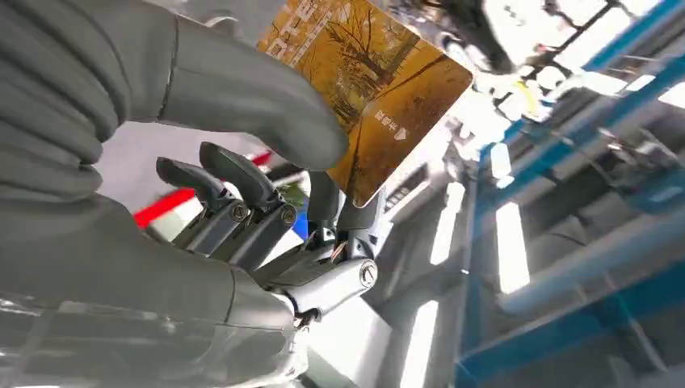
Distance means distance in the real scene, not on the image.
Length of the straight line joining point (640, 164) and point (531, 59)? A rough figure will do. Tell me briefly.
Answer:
From point (640, 164) to point (531, 59) it is 3 ft.
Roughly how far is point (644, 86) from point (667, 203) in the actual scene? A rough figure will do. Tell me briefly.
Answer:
Going straight from point (644, 86) to point (667, 203) covers 8 ft.
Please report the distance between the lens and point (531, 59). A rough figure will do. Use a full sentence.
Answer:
From the viewpoint of this photo, point (531, 59) is 6 ft away.
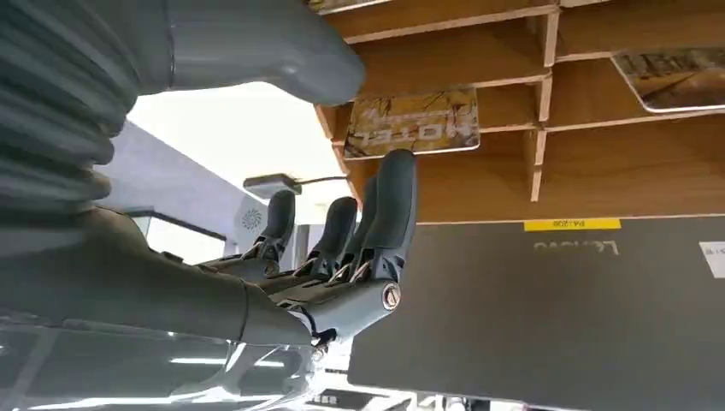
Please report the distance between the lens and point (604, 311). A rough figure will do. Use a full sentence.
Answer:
From the viewpoint of this photo, point (604, 311) is 1 ft away.
